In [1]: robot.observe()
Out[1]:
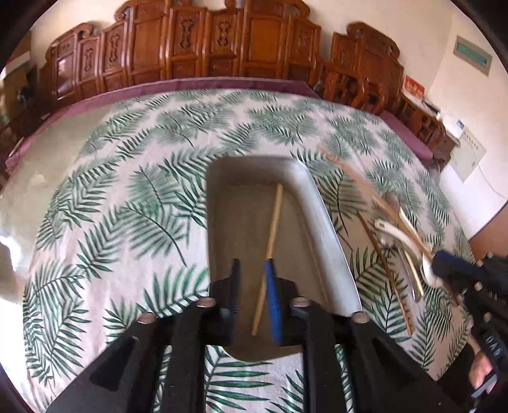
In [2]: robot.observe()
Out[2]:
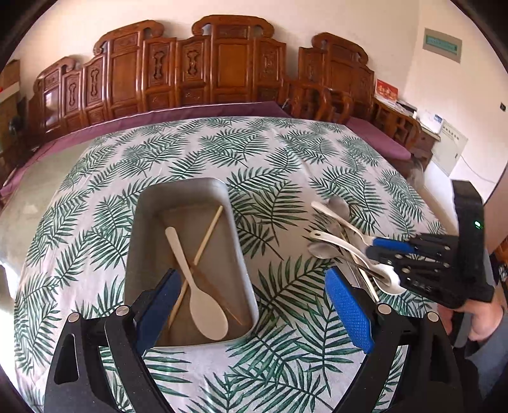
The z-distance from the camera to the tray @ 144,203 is 0.235 m.
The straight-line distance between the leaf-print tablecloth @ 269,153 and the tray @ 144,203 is 0.302 m.
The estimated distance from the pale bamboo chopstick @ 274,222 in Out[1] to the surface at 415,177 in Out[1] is 0.446 m.
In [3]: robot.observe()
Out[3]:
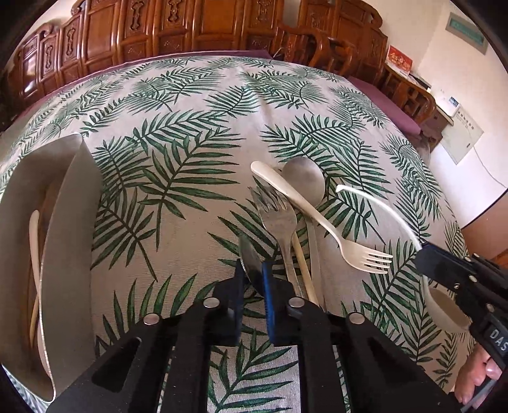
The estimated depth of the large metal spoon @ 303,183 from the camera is 0.166 m.
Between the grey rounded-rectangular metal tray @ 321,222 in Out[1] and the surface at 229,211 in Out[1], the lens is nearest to the grey rounded-rectangular metal tray @ 321,222 in Out[1].
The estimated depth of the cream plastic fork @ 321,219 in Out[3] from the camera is 0.153 m.
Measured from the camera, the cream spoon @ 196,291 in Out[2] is 0.198 m away.
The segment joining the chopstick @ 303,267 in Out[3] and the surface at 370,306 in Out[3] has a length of 0.073 m.
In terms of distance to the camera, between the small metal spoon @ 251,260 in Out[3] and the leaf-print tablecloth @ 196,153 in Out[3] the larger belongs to the leaf-print tablecloth.
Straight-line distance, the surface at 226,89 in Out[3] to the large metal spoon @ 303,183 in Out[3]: 0.219 m.
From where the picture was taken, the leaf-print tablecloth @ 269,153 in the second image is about 0.434 m away.
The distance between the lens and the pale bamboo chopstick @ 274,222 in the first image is 0.238 m.
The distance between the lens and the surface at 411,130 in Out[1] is 0.983 m.
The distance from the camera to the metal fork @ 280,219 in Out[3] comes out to 0.140 m.
